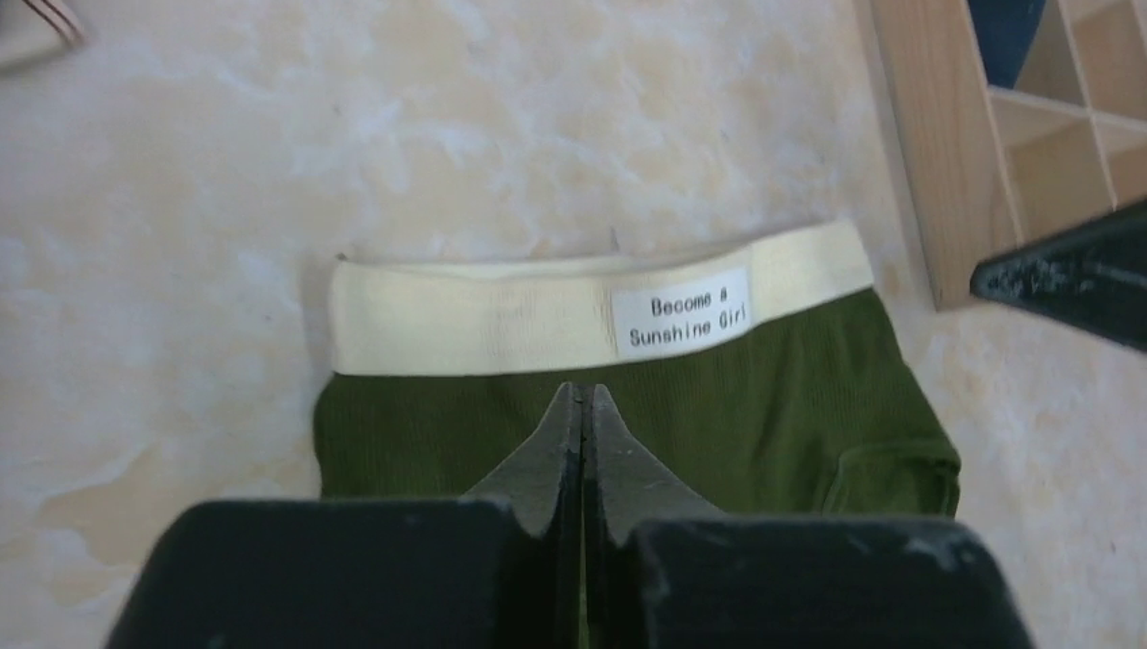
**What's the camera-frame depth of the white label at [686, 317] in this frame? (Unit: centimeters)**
Approx. 25.8 cm.

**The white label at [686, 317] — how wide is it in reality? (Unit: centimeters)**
Approx. 3.0 cm.

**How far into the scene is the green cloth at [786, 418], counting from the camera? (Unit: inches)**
Approx. 10.8 in.

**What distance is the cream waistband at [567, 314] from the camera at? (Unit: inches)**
Approx. 9.3 in.

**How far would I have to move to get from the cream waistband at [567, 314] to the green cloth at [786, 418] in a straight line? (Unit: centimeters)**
Approx. 11.8 cm.

